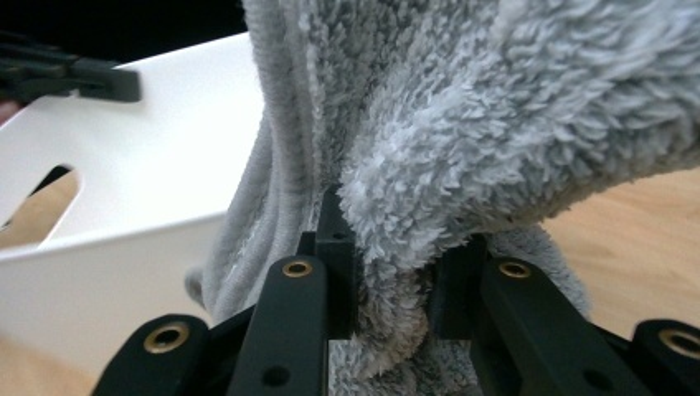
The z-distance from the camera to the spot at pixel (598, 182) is 6.1 cm.
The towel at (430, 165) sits 6.9 cm from the camera.
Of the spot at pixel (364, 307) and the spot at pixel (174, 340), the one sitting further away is the spot at pixel (364, 307).
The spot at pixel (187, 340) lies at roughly 5.8 cm from the camera.
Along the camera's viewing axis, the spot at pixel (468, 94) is 6.5 cm out.
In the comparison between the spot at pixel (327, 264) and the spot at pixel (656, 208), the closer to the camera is the spot at pixel (327, 264).
